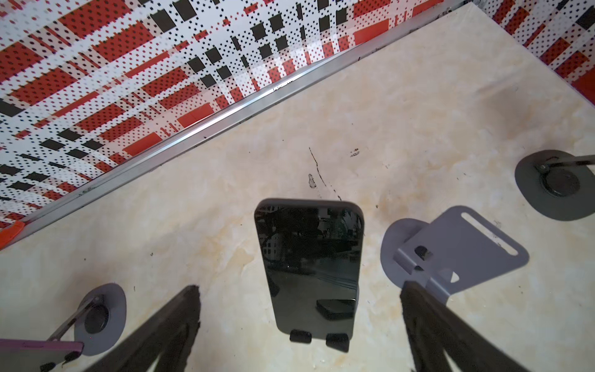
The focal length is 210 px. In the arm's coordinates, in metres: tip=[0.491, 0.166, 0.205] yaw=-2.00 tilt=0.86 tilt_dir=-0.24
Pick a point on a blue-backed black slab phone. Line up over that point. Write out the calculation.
Blue-backed black slab phone: pixel (310, 233)
Going straight down, the gripper lands at: (318, 287)
Offset right in the image: about 0.002 m
Offset up in the image: about 0.032 m
Image right, in the arm's axes = (cos(yaw), sin(yaw)) = (cos(-2.00), sin(-2.00)) = (-0.416, -0.909)
Image up, in the arm's axes = (-sin(yaw), cos(yaw)) = (0.909, -0.416)
Move = offset right * image right + offset up * image up = 0.002 * (-0.416, -0.909) + 0.032 * (0.909, -0.416) = (0.028, -0.015) m
New position = tip + move = (0.491, 0.166) + (0.028, -0.015) = (0.519, 0.151) m
Length of the move = sqrt(0.028^2 + (-0.015)^2) = 0.032 m
Lined up before moving (within 0.02 m)? 0.032 >= 0.02, so no
